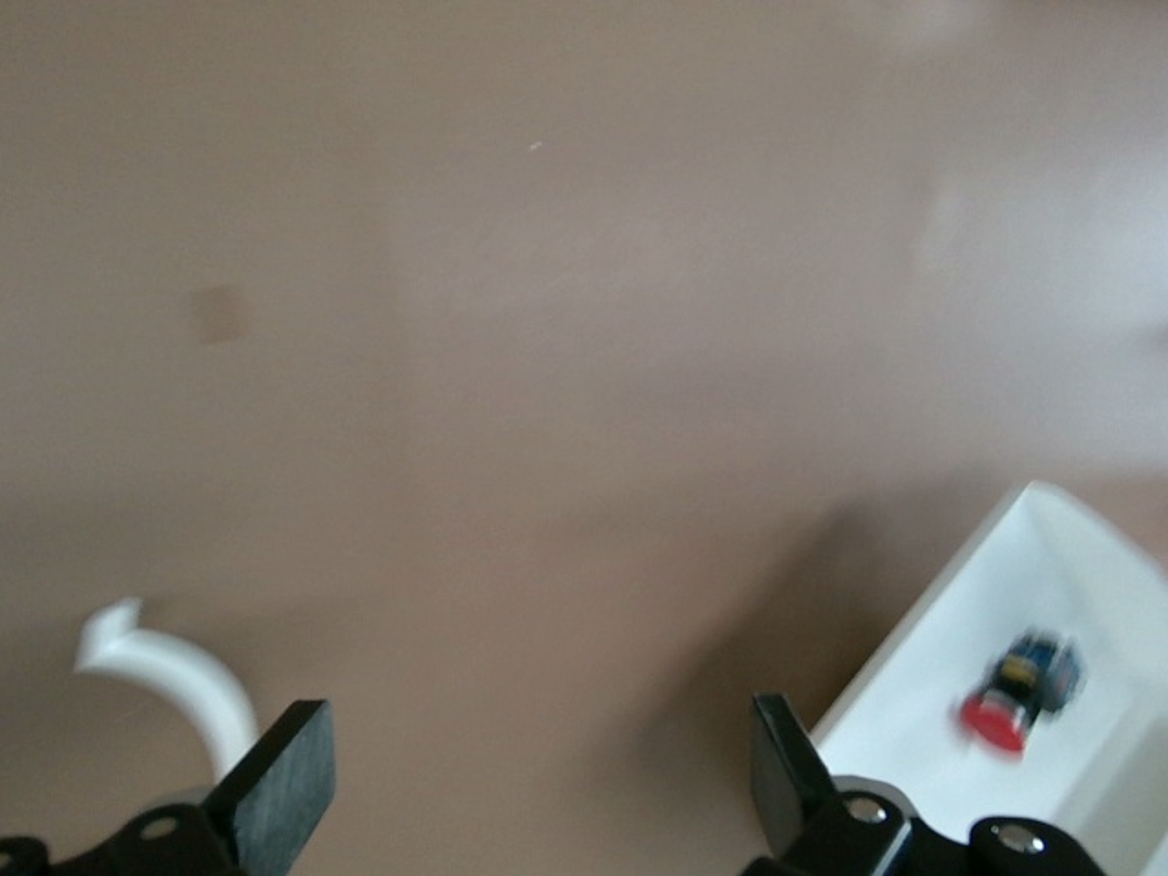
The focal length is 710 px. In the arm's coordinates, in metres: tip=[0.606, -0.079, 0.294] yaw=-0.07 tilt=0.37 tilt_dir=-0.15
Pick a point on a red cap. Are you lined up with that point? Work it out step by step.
Red cap: pixel (995, 721)
Going straight down, the gripper lands at: (399, 495)
Offset right in the picture ≈ 0.321 m
Offset up in the picture ≈ -0.137 m
Picture right, in the arm's axes = (cos(yaw), sin(yaw)) = (cos(-0.07), sin(-0.07)) = (0.998, -0.070)
Picture up, in the arm's axes = (-sin(yaw), cos(yaw)) = (0.070, 0.998)
Move = offset right · picture right + offset up · picture up = 0.321 · (0.998, -0.070) + (-0.137) · (0.070, 0.998) = (0.311, -0.159) m
Goal = tip + move = (0.606, -0.079) + (0.311, -0.159) = (0.917, -0.238) m
Length of the move = √(0.311² + (-0.159)²) = 0.349 m
Lined up (within 0.02 m)? 0.349 ≥ 0.02, so no
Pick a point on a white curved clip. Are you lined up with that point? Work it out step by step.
White curved clip: pixel (148, 657)
Going straight down, the gripper lands at: (399, 495)
Offset right in the picture ≈ -0.145 m
Offset up in the picture ≈ -0.080 m
Picture right, in the arm's axes = (cos(yaw), sin(yaw)) = (cos(-0.07), sin(-0.07)) = (0.998, -0.070)
Picture up, in the arm's axes = (-sin(yaw), cos(yaw)) = (0.070, 0.998)
Move = offset right · picture right + offset up · picture up = -0.145 · (0.998, -0.070) + (-0.080) · (0.070, 0.998) = (-0.150, -0.070) m
Goal = tip + move = (0.606, -0.079) + (-0.150, -0.070) = (0.456, -0.149) m
Length of the move = √((-0.150)² + (-0.070)²) = 0.166 m
Lined up (within 0.02 m)? 0.166 ≥ 0.02, so no
